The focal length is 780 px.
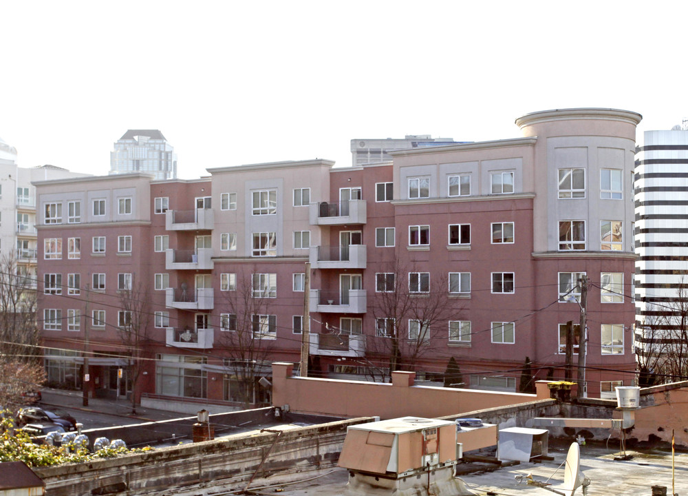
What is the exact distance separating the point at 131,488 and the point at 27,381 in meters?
39.5

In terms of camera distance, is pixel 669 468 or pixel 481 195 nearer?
pixel 669 468

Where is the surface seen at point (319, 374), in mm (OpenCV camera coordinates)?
(-1663, 8597, 53000)

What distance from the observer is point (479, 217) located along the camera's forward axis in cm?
4831

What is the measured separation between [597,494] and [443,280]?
3396 cm

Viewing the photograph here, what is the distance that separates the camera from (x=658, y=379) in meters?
53.8

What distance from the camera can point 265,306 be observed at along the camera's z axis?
55688 millimetres

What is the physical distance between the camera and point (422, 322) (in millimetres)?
47719

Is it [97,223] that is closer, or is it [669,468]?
[669,468]

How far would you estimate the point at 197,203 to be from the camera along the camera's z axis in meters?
60.7

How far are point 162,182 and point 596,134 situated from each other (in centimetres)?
3326

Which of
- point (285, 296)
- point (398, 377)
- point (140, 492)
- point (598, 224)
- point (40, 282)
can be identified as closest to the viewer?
point (140, 492)

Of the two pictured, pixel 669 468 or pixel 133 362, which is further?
pixel 133 362

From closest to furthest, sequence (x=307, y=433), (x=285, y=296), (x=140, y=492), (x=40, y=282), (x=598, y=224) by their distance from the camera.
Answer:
(x=140, y=492) → (x=307, y=433) → (x=598, y=224) → (x=285, y=296) → (x=40, y=282)

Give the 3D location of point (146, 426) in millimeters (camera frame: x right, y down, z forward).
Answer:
(-5413, 4884, 21375)

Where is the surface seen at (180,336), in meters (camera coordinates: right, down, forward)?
(-12.05, 6.52, 57.38)

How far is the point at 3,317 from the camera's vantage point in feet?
197

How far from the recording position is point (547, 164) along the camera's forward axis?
4634 centimetres

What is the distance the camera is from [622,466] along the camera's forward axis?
18656mm

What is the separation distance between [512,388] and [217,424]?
26.3 m

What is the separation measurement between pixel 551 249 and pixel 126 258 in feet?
111

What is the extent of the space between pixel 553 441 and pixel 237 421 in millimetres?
10087

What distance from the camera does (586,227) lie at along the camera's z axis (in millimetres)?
45750
